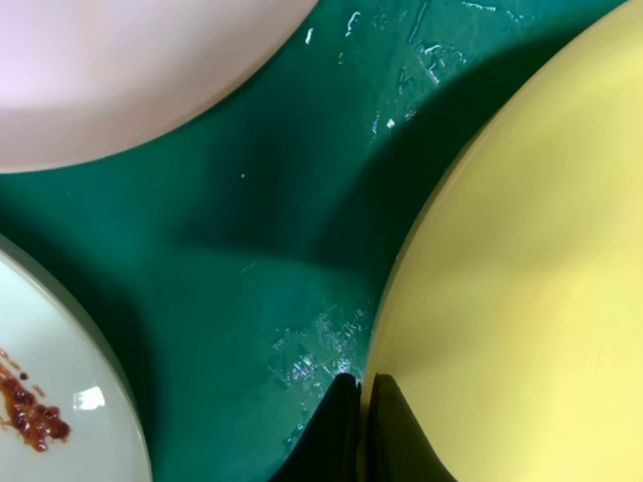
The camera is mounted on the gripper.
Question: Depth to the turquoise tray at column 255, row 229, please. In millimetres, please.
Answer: 125

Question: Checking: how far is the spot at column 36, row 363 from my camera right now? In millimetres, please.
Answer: 128

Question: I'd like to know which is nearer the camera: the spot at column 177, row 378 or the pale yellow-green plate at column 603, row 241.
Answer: pale yellow-green plate at column 603, row 241

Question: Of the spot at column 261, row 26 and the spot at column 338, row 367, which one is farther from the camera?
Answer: spot at column 338, row 367

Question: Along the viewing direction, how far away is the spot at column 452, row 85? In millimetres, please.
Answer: 114

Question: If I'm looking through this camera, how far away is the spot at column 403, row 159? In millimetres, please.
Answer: 119

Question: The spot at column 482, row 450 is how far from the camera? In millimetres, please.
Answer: 104

